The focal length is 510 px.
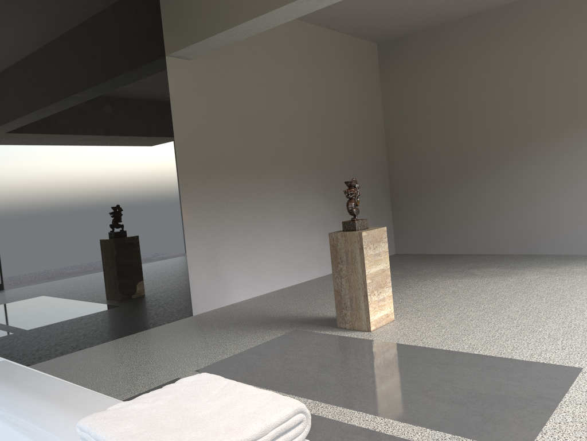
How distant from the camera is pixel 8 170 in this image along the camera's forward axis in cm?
346

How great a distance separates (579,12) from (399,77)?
2.24 m

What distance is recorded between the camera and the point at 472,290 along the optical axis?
14.7 feet

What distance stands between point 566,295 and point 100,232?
145 inches

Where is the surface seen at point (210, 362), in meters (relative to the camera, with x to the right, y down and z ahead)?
(-0.52, 0.92, 3.19)

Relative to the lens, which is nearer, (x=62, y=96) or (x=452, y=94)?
(x=62, y=96)

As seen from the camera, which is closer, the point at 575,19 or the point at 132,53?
the point at 132,53

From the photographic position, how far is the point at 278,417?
872 millimetres

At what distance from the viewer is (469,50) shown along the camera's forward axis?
6377 millimetres

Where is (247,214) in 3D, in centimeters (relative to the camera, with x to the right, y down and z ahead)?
(-46, -1, 514)

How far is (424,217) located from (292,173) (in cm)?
229

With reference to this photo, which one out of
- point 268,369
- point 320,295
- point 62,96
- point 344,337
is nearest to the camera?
point 268,369

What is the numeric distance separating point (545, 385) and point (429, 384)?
20.7 inches

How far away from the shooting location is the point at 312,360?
9.97 feet

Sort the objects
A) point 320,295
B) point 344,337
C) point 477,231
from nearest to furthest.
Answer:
point 344,337, point 320,295, point 477,231

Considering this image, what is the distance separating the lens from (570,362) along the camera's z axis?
2.63 m

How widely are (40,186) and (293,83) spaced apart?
309 cm

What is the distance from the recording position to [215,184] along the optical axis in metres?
4.83

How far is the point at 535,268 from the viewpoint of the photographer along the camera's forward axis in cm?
523

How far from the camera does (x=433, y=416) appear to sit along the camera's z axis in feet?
7.14

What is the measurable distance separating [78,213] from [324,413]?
249cm

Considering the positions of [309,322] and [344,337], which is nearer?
[344,337]

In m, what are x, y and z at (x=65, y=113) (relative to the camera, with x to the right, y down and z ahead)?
(-1.69, -0.76, 3.77)
